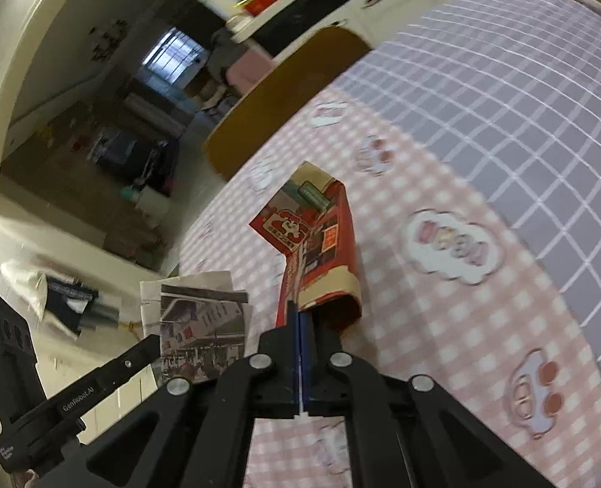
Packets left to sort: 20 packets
(1) The point at column 265, row 20 is less than 200 centimeters from camera, true? (Y/N)
Solution: Y
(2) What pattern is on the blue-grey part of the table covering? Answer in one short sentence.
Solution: It has a grid of white crossing lines.
(3) Judging from the image, how far is the point at column 164, row 55 from the pink-checked tablecloth @ column 441, row 341 (cm)?
Solution: 632.4 centimeters
(4) From where this photo was taken, how far away is the point at column 445, row 385 (cm)?
Solution: 15.9 centimeters
(5) So how far away from us is the pink-checked tablecloth @ column 441, row 341 in this picture (cm)?
Solution: 17.6 centimeters
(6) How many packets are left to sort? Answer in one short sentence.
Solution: There are 20 packets left to sort.
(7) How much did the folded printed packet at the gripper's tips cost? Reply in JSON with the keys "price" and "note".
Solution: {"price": null, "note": "The photo can't show what the packet cost."}
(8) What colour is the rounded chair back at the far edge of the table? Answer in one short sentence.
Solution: The chair back is brown.
